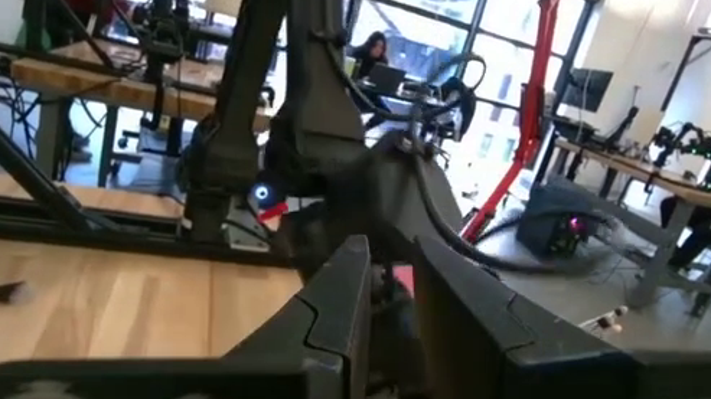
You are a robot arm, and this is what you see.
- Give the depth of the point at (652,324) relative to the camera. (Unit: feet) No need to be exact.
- ~9ft
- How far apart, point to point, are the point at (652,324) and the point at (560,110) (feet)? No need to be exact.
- ~6ft
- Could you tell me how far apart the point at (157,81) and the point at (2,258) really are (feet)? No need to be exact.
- ~4ft
